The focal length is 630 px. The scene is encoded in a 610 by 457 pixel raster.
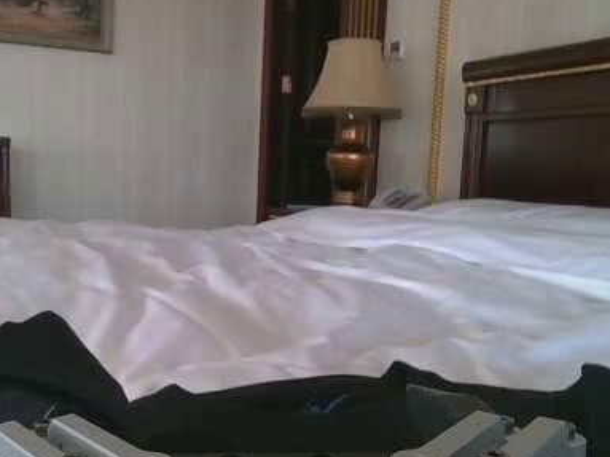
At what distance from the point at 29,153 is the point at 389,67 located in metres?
1.916

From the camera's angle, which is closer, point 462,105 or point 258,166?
point 462,105

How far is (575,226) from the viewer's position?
3.951ft

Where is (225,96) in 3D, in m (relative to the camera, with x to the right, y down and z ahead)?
(-0.492, -0.804, 3.843)

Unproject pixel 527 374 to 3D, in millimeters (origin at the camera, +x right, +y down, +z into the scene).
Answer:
(184, 123, 542)

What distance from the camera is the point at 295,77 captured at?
389.0 centimetres

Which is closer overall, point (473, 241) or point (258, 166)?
point (473, 241)

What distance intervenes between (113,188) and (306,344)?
3.201 meters

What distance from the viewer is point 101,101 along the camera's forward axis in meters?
3.450

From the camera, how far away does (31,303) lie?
636mm

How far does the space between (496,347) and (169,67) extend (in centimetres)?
336.3

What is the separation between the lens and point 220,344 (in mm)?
532

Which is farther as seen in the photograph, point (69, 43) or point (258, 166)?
point (258, 166)

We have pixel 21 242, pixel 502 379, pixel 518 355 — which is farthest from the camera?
pixel 21 242

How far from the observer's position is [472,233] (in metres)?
1.176

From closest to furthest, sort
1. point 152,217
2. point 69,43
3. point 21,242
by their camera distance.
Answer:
point 21,242, point 69,43, point 152,217

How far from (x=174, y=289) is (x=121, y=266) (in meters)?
0.160

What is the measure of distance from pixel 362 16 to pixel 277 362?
2838 mm

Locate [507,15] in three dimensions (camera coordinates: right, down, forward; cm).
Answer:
(72.4, -77.1, 240.6)

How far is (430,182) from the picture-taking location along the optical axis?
2.723m

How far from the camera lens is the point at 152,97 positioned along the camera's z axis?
3606mm

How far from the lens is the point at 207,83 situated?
377.8 centimetres

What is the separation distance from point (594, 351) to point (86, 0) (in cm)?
337.9
